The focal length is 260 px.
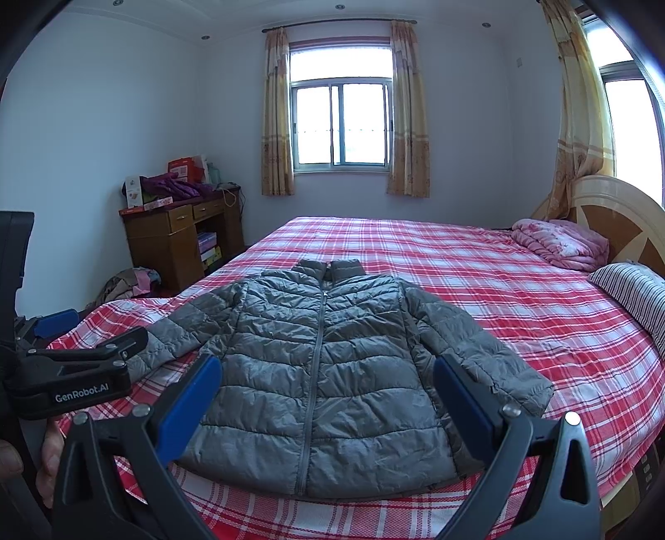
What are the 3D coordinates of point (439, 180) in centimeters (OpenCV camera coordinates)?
(105.8, -96.6, 204.8)

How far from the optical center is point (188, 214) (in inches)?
67.66

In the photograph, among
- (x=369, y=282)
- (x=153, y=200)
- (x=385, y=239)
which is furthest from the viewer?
(x=153, y=200)

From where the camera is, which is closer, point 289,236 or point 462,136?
point 289,236

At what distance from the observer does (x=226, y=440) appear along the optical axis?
28.1cm

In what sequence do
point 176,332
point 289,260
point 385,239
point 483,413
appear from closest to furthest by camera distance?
point 483,413 < point 176,332 < point 289,260 < point 385,239

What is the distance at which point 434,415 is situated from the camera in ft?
1.00

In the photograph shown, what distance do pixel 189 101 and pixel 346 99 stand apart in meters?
1.68

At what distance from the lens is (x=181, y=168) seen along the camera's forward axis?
1.96 metres

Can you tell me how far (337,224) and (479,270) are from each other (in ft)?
2.85

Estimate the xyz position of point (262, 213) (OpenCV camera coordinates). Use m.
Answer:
(-0.627, -0.746, 2.526)

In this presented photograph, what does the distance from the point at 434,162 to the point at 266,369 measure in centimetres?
230.6

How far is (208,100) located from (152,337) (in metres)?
2.86

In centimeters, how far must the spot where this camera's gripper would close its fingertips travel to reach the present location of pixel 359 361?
30.6

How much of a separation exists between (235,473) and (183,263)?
1826mm

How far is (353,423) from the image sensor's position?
0.32m

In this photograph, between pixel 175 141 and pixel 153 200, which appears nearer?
pixel 153 200

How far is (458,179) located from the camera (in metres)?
1.99

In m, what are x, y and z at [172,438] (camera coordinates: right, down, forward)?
(-0.056, 0.056, 0.070)

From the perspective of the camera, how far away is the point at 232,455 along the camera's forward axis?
0.854 ft

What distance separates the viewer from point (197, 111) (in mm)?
2124

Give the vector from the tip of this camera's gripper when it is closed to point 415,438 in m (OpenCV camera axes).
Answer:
(0.117, 0.161, 0.144)

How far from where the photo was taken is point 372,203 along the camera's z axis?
2287 millimetres

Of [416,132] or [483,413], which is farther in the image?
[416,132]

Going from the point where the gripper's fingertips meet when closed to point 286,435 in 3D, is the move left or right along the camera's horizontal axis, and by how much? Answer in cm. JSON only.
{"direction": "left", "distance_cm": 5.2}

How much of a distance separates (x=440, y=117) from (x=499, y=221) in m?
1.14

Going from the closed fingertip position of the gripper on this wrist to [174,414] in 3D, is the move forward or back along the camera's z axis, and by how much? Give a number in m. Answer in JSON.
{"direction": "back", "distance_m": 0.055}
